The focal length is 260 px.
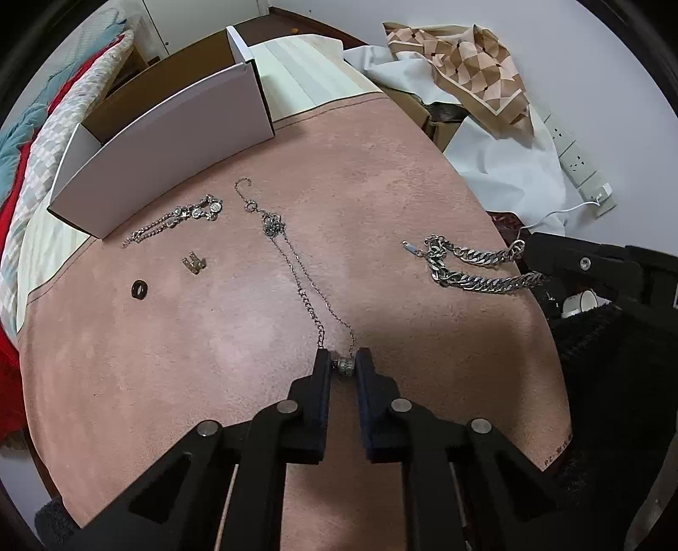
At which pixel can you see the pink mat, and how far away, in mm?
(381, 178), 156 mm

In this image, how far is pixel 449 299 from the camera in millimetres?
137

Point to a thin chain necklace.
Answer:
[293, 263]

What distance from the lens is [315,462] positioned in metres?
0.066

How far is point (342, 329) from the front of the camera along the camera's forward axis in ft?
0.442

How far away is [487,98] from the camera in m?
0.401

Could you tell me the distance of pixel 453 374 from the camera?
0.128m

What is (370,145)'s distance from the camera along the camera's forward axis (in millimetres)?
163

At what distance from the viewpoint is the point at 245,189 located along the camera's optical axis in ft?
0.514

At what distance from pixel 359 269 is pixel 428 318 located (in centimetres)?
4.6

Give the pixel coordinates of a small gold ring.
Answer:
[194,263]

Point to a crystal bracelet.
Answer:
[175,219]

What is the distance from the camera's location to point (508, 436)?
0.116m

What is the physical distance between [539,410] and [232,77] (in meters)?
0.279

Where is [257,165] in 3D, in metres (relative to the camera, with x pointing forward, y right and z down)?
(0.161, -0.058, -0.086)

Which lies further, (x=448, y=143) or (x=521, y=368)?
(x=448, y=143)

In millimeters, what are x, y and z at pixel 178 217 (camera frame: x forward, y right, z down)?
(154, -116, -50)

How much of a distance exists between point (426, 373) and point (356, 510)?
0.093 meters

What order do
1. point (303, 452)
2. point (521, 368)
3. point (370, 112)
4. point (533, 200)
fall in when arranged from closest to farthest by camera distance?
1. point (303, 452)
2. point (521, 368)
3. point (370, 112)
4. point (533, 200)

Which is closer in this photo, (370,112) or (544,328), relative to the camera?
(544,328)

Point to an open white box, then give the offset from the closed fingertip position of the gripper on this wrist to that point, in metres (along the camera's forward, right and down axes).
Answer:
[169, 140], offset (-0.011, -0.110, -0.129)

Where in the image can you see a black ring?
(139, 290)

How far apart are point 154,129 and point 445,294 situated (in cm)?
20.1
